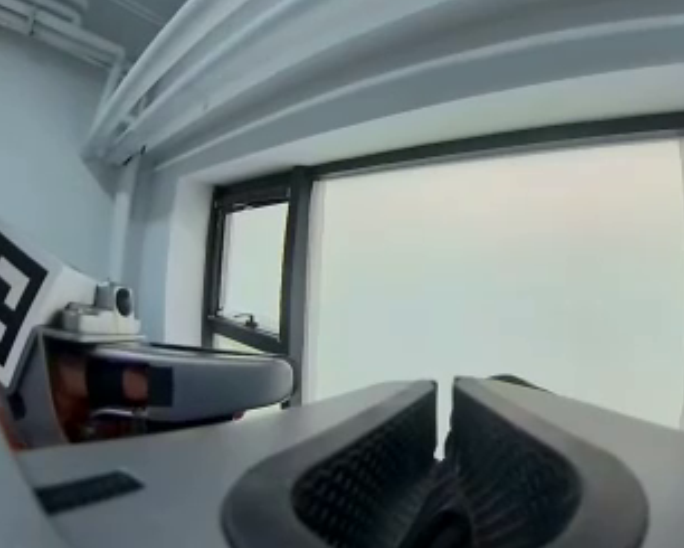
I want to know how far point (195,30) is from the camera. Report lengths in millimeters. roughly 917 millimeters
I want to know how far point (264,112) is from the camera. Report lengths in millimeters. roughly 1489 millimeters
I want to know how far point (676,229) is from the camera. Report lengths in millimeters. roughly 646 millimeters
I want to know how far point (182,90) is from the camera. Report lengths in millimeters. roughly 1366 millimeters
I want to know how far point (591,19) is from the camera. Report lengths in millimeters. roughly 540 millimeters
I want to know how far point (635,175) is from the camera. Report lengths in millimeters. roughly 726 millimeters
